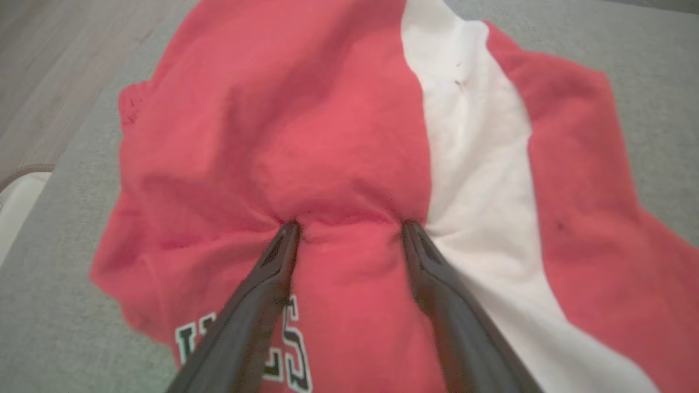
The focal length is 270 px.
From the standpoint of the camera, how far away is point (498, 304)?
7.9 cm

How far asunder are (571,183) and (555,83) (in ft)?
0.112

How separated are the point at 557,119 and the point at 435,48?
0.051 metres

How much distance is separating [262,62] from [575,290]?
0.121 meters

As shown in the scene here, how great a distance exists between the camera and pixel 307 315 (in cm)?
8.2

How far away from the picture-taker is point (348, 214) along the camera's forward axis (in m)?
0.091

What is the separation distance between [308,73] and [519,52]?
0.078 metres

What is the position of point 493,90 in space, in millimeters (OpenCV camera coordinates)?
(52, -43, 94)

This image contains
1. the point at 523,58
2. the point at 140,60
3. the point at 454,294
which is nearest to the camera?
the point at 454,294

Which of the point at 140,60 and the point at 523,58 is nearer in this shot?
the point at 523,58

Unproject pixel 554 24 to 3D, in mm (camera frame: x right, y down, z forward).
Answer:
(122, -110, 152)

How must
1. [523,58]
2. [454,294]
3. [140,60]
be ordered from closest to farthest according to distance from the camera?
[454,294], [523,58], [140,60]

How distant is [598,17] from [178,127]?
0.241 meters

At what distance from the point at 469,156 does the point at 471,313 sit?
5.1 centimetres

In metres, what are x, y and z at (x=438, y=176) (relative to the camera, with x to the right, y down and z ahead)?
(0.030, -0.011, 0.091)

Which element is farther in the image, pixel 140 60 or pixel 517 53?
pixel 140 60

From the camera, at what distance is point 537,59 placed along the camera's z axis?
0.090m

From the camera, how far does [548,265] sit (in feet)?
0.266

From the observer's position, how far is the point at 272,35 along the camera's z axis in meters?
0.093

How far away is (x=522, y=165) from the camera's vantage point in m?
0.088

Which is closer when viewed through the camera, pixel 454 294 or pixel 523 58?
pixel 454 294

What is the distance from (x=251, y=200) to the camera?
3.65 inches

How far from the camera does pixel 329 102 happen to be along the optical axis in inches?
3.71
